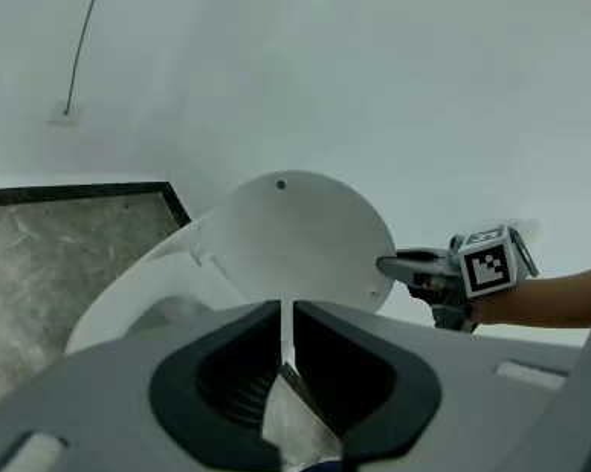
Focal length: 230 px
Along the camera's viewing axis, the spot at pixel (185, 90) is 0.70 m out.
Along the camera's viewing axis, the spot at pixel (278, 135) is 0.85 m out.
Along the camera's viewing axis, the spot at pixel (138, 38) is 0.41 m out.
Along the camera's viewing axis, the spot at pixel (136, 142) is 0.76 m out.
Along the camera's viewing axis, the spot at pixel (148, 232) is 0.98 m out.
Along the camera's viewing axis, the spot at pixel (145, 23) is 0.38 m out.
